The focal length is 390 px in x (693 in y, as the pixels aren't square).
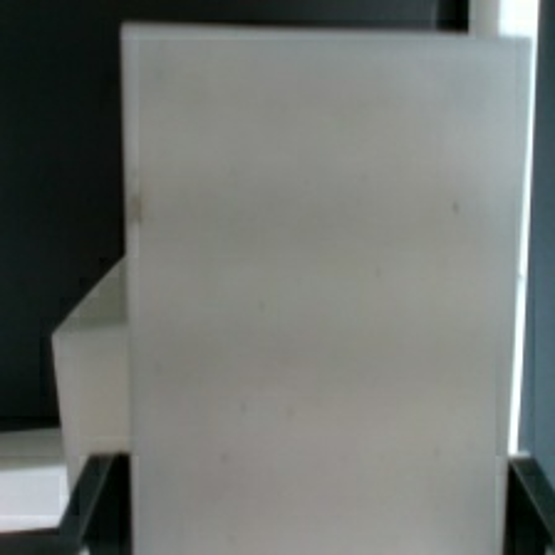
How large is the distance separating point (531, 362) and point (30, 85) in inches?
12.16

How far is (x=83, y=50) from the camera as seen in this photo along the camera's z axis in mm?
212

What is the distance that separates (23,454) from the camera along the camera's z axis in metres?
0.215

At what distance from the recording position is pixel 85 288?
22.7cm

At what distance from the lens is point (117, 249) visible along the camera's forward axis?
0.741 feet

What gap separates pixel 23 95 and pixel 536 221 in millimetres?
298

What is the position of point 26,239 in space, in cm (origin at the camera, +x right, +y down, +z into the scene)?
(-14.4, -1.1, 22.2)

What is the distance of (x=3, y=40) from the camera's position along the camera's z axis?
0.209 metres

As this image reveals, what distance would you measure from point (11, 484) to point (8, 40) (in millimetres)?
134

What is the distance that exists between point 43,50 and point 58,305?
80 mm

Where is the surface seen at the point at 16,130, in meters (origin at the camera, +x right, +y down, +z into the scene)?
(-0.146, -0.044, 0.215)

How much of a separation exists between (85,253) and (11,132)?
2.08 inches

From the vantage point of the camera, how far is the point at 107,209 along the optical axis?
22.3cm

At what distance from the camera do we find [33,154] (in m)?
0.217

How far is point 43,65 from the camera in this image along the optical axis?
21.2 centimetres

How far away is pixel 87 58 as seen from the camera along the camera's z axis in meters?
0.213

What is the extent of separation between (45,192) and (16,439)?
0.081 meters

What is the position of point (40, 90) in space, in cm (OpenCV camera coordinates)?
(-13.1, -5.6, 21.3)
